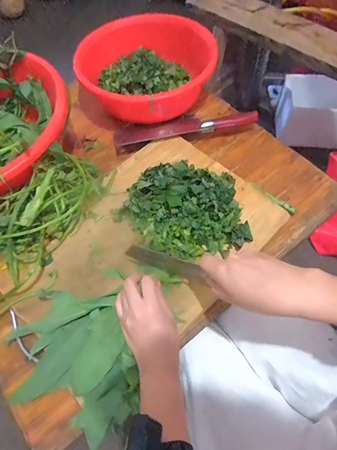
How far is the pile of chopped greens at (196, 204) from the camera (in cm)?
53.9
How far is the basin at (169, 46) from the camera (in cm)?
72.1
